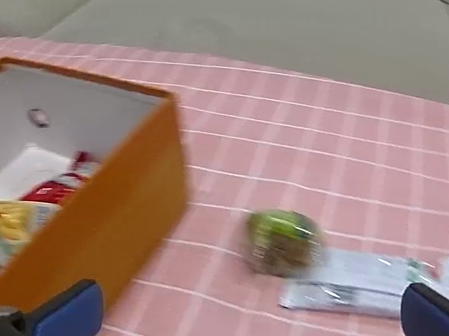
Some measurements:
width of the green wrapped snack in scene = 5.8cm
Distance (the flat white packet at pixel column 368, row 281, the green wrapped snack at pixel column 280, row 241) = 7.6cm
